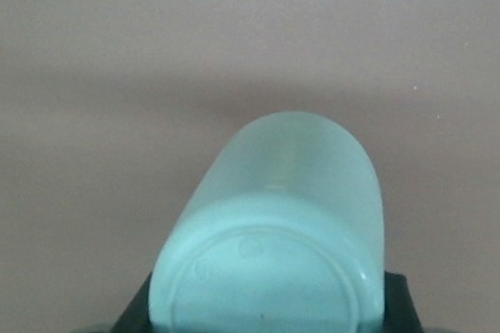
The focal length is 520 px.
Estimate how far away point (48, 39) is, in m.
0.41
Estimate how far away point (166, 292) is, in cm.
12.3
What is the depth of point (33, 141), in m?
0.42
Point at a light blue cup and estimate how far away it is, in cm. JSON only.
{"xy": [265, 287], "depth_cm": 12.1}
